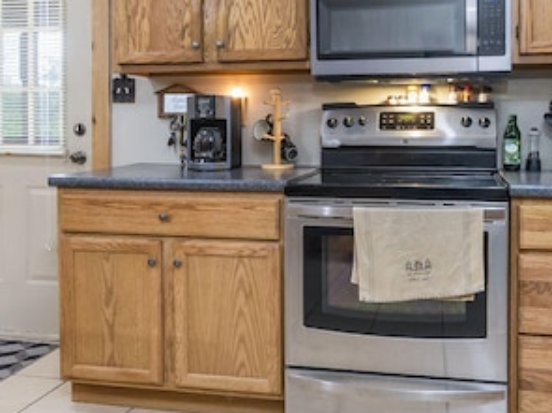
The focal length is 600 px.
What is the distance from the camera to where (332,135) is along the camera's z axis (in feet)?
8.61

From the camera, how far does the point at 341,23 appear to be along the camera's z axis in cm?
233

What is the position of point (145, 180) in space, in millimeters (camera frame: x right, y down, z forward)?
(-484, -106, 2306)

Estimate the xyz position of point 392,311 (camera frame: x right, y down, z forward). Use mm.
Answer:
(406, 355, 2092)

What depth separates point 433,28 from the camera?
2220 mm

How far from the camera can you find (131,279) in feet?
7.85

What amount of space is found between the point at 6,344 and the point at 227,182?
1.75 metres

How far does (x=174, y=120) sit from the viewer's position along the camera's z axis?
2986mm

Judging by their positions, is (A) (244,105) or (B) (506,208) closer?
(B) (506,208)

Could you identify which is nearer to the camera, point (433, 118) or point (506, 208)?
point (506, 208)

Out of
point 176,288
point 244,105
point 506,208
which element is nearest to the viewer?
point 506,208

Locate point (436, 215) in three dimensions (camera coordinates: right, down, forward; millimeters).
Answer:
(535, 28, 1956)

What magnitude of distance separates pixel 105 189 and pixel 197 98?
60cm

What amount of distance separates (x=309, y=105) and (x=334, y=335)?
1.11m

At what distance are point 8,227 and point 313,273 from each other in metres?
1.91

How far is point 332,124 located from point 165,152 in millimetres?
909

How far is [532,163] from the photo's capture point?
2487 mm

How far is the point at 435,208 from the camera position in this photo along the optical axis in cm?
197

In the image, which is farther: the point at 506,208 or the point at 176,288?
the point at 176,288

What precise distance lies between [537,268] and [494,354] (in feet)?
1.06

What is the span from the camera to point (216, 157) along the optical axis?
272 centimetres

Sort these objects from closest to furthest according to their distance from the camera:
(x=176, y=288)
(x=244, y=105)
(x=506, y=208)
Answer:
(x=506, y=208) < (x=176, y=288) < (x=244, y=105)

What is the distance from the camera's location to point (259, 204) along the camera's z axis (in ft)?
7.27
